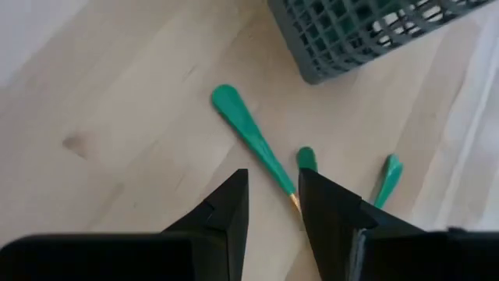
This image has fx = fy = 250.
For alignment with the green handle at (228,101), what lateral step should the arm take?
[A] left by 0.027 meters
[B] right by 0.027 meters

[A] left by 0.027 meters

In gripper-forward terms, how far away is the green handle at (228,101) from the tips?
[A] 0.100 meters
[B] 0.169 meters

[A] 0.100 meters

